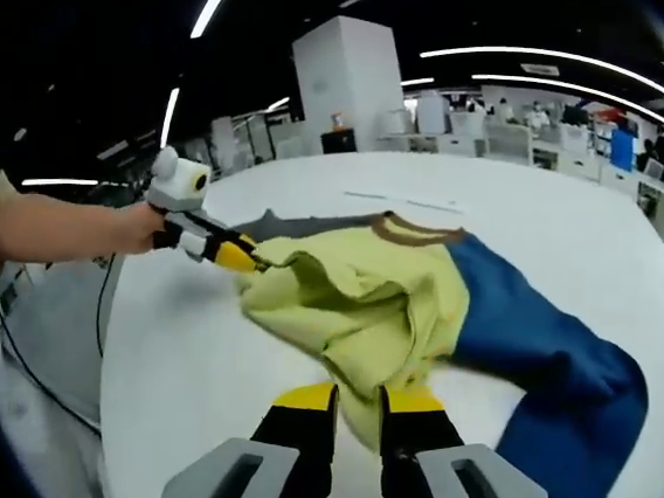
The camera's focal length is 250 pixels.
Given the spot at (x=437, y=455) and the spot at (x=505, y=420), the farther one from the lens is the spot at (x=505, y=420).
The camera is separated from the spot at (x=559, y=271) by 0.2 m.
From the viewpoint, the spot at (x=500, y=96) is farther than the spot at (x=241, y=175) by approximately 2.7 m.
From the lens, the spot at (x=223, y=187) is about 1.2 m away.
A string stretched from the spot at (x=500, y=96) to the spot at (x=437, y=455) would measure 7.0 m.
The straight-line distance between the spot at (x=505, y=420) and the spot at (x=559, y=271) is 0.2 m.
